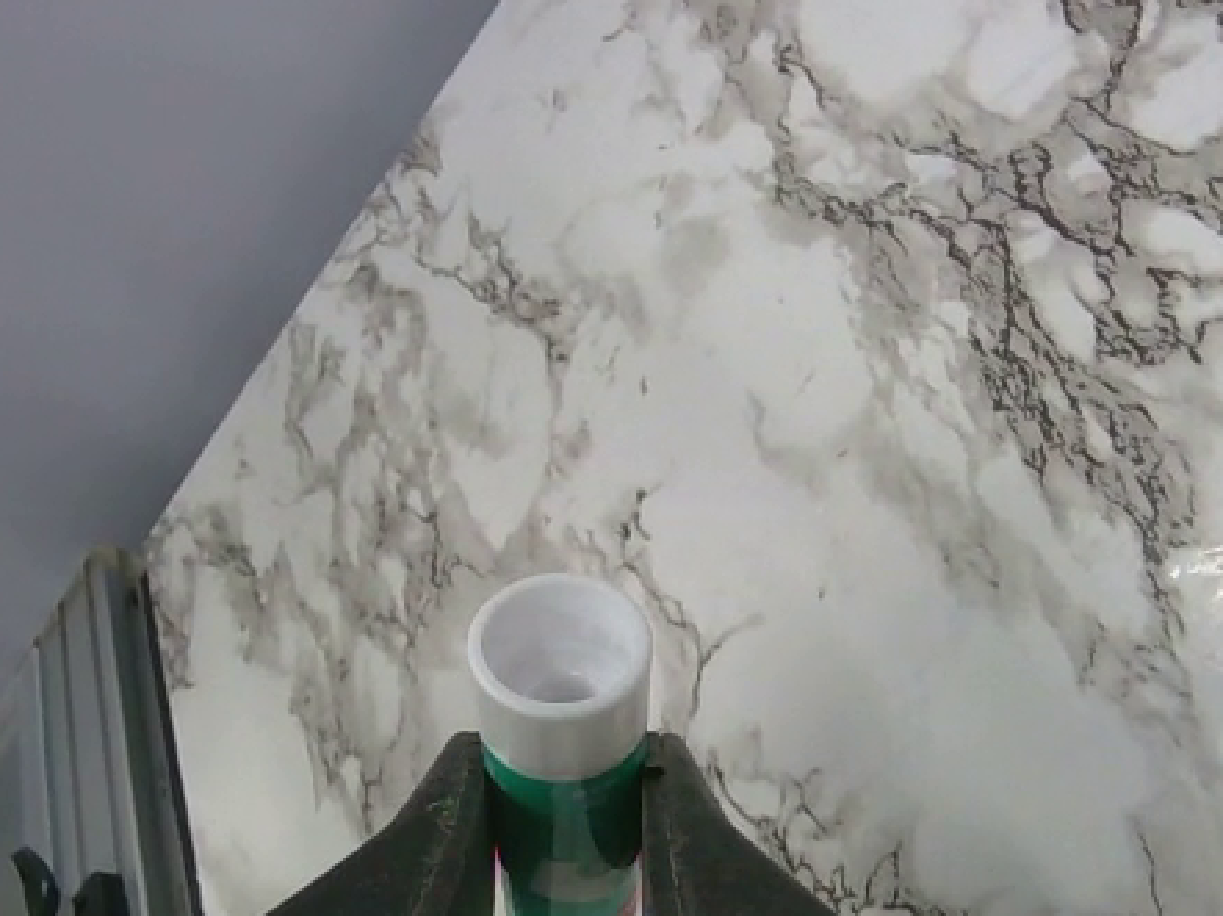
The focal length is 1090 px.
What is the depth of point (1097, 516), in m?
0.20
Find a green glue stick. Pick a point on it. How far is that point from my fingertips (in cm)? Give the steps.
Where the fingertips would meet: pixel (574, 764), depth ≈ 14.9 cm
Green glue stick: pixel (560, 643), depth ≈ 11.9 cm
Forward = object depth − fingertip depth = 11.9 − 14.9 = -3.0 cm
Right of the fingertips ≈ 0.0 cm
Down from the fingertips ≈ -1.7 cm
Total distance = √(forward² + right² + down²) = √((-3.0)² + 0.0² + (-1.7)²) = 3.4 cm
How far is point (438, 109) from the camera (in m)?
0.43
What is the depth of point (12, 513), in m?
0.52
